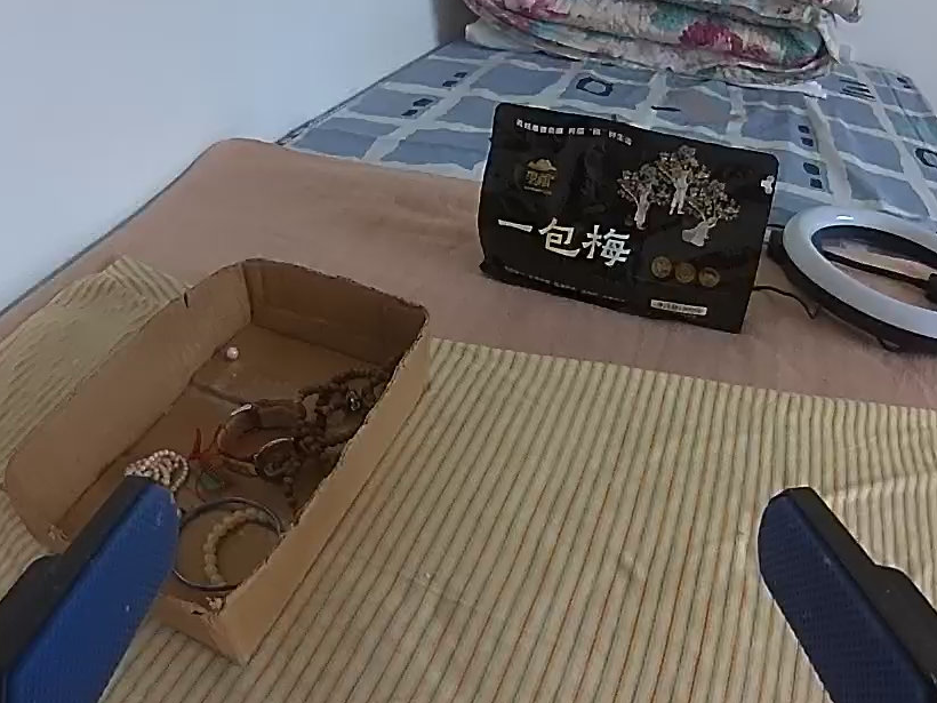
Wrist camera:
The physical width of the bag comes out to 14.8 centimetres.
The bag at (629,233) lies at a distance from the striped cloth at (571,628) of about 32.0 centimetres.
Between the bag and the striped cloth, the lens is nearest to the striped cloth.
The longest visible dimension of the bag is 23.7 centimetres.
